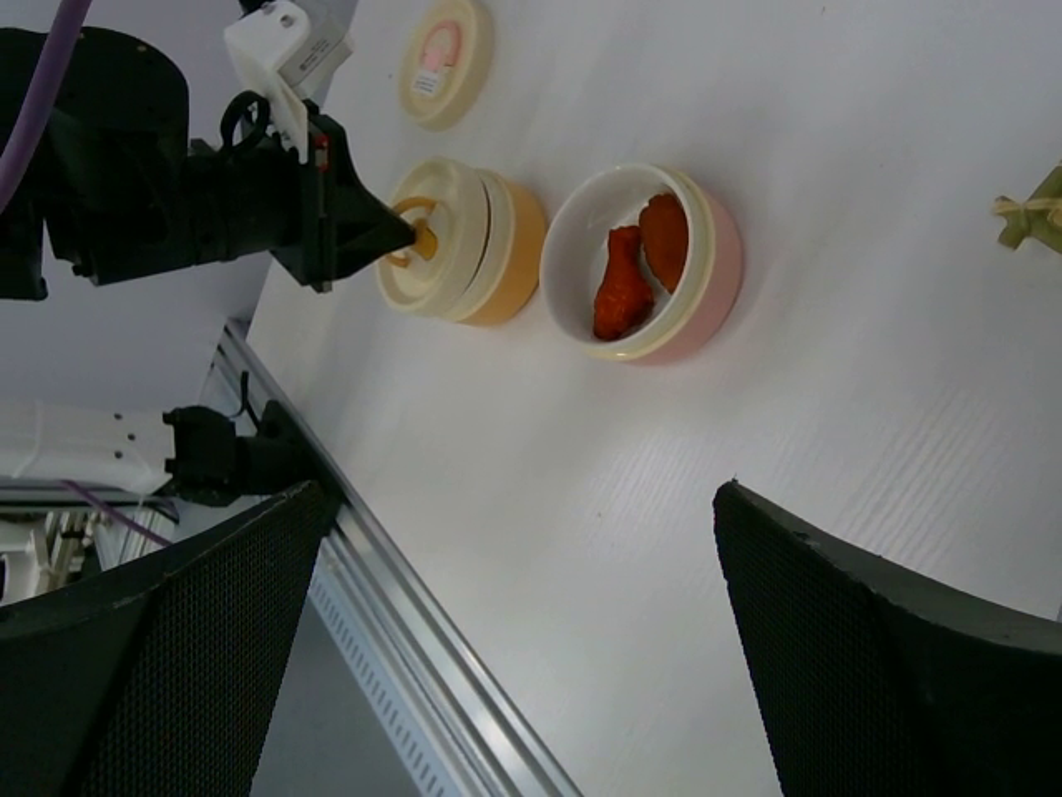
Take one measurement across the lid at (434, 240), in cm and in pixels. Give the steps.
Physical span ≈ 11.0 cm
Edge pixels: (417, 314), (452, 162)
Apparent span = √((452 - 417)² + (314 - 162)²) = 156 px
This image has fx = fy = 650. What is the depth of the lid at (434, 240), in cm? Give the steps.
Depth = focal length × physical span / apparent span = 650 × 11.0 / 156 = 45.8 cm
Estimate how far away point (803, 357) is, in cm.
34.4
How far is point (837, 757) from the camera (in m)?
0.092
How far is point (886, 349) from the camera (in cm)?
31.6
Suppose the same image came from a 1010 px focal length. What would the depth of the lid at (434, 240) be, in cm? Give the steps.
Depth = focal length × physical span / apparent span = 1010 × 11.0 / 156 = 71.2 cm
